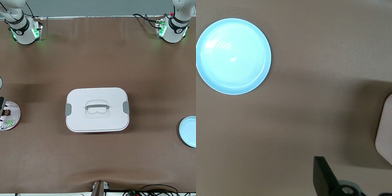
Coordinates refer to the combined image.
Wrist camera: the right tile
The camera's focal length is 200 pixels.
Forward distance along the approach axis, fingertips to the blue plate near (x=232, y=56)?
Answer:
~35.3 cm
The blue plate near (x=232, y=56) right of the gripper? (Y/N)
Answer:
N
